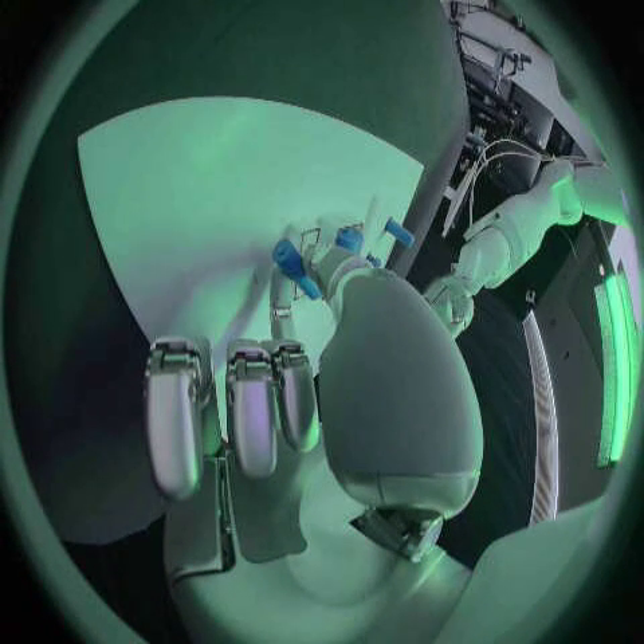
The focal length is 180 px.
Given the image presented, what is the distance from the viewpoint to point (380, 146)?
0.152 meters

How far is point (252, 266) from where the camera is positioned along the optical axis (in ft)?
0.420

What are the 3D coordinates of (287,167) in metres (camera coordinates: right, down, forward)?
(-0.020, -0.081, 0.104)

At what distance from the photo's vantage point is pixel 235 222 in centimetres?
9.9

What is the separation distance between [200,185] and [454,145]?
590 mm

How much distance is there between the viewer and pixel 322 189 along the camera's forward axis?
136mm

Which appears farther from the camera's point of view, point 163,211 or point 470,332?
point 470,332

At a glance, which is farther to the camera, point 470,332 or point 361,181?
point 470,332

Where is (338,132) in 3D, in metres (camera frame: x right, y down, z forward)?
(0.017, -0.118, 0.113)

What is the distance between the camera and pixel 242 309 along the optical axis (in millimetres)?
141

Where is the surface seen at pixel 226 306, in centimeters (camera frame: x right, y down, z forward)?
(-6.9, -0.8, 12.7)

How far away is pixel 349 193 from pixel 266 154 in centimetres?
9.6

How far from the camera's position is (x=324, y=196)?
0.141m

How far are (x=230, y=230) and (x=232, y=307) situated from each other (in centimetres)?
5.1

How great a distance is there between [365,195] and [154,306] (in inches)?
8.12

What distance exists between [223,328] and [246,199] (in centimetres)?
8.1

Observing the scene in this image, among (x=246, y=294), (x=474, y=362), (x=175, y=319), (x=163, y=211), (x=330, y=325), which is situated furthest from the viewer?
(x=474, y=362)

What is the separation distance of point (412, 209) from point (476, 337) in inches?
56.27

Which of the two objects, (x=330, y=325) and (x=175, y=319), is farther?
(x=330, y=325)

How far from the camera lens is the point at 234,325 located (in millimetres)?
143

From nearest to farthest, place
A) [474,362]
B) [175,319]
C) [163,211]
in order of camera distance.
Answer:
1. [163,211]
2. [175,319]
3. [474,362]

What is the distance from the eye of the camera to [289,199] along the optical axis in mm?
119

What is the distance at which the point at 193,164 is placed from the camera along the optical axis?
64 millimetres
